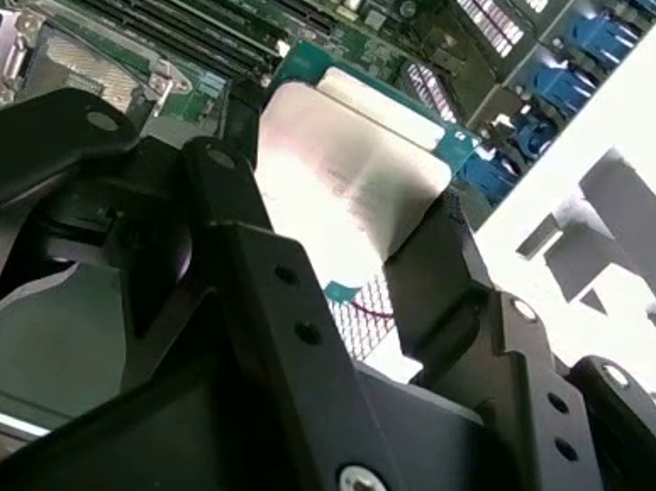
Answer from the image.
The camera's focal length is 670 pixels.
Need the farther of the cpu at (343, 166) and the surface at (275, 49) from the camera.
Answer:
surface at (275, 49)
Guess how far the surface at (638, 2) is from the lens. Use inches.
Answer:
8.8
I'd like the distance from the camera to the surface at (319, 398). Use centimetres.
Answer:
7.5
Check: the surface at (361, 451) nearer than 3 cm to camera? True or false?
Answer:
False
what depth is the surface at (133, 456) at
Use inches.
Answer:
2.6
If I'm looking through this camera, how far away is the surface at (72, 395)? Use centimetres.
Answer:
30.2
